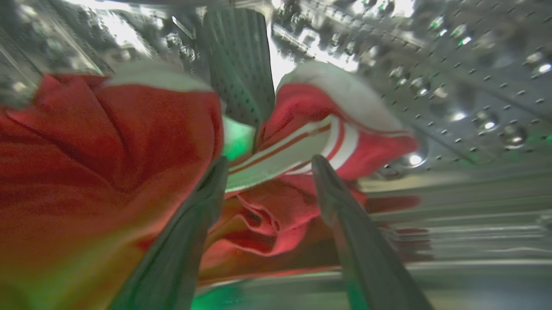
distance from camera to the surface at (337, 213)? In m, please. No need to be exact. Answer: 0.07m
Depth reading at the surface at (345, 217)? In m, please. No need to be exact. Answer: 0.07m
